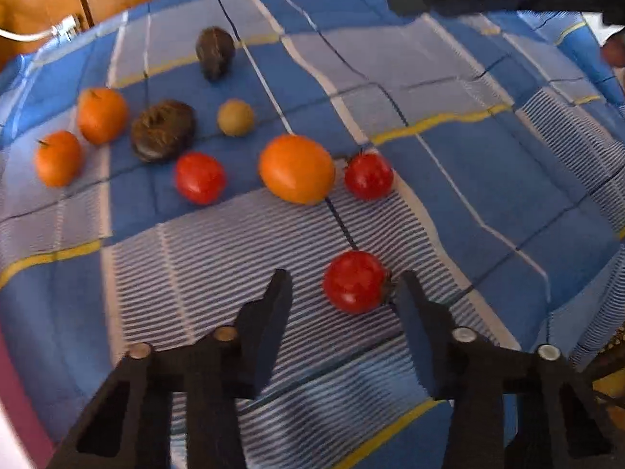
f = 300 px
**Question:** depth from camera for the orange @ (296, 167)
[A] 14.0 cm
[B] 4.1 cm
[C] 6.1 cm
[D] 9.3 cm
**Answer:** [A]

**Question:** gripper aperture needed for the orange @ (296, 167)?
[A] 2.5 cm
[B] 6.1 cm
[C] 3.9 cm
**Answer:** [C]

